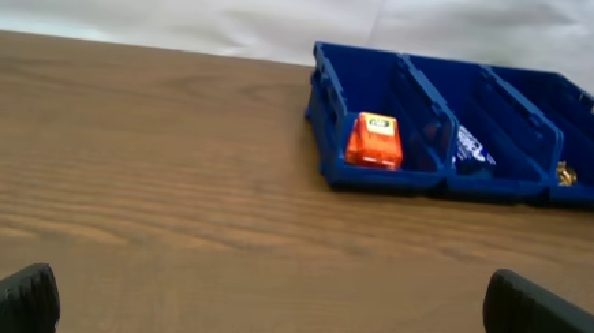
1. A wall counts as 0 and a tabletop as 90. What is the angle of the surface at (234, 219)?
90°.
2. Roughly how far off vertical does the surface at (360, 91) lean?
3°.
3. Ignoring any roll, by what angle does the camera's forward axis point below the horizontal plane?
36°.
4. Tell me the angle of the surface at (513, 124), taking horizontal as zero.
89°.
